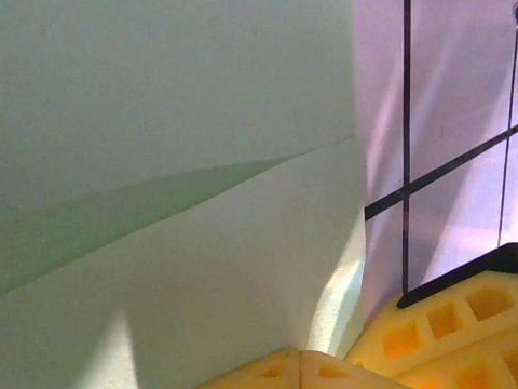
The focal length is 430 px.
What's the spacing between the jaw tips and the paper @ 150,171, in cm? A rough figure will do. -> Approximately 6 centimetres.
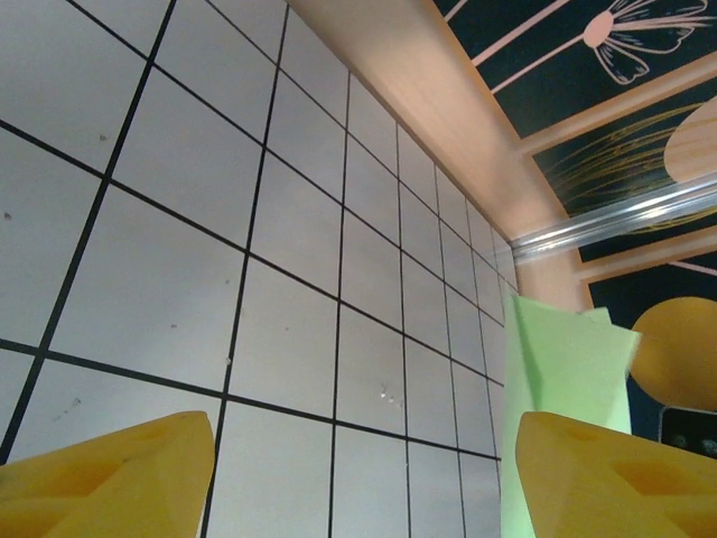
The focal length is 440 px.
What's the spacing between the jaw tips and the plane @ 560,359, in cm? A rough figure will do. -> Approximately 16 centimetres.
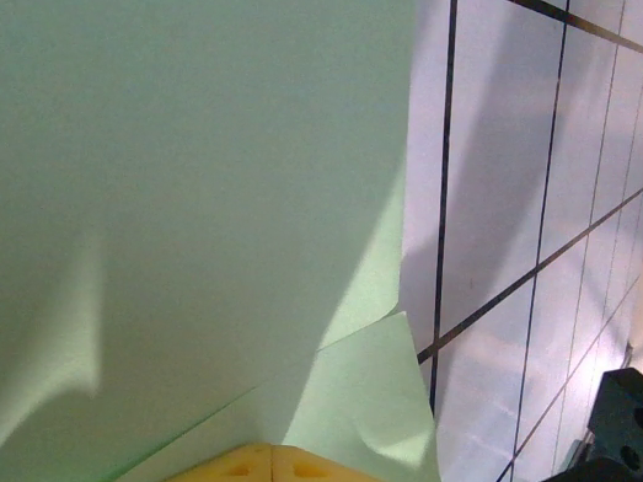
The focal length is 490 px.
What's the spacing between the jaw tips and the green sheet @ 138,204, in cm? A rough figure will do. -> Approximately 6 centimetres.
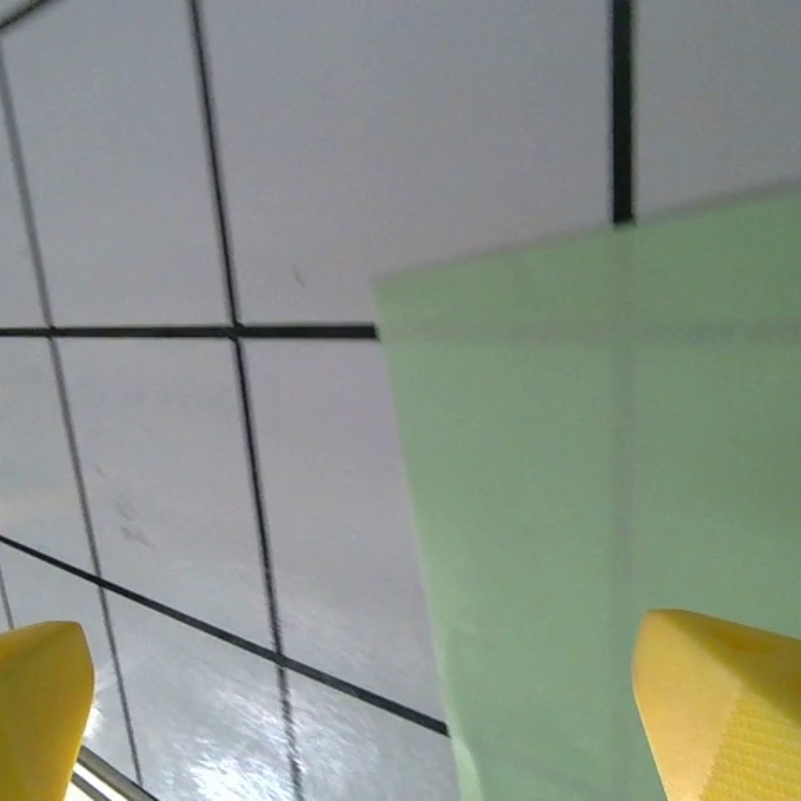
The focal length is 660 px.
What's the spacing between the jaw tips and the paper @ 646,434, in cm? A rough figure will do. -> Approximately 6 centimetres.
